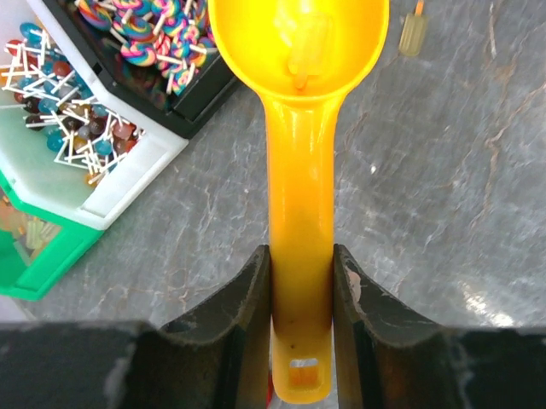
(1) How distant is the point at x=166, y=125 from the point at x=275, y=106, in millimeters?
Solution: 187 millimeters
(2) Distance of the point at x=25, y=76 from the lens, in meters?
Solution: 0.339 meters
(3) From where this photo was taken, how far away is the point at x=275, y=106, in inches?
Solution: 4.6 inches
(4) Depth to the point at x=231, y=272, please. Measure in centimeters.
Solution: 32.8 centimeters
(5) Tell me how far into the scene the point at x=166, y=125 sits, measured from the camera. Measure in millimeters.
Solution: 285 millimeters
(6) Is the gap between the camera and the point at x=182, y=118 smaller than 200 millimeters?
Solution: no
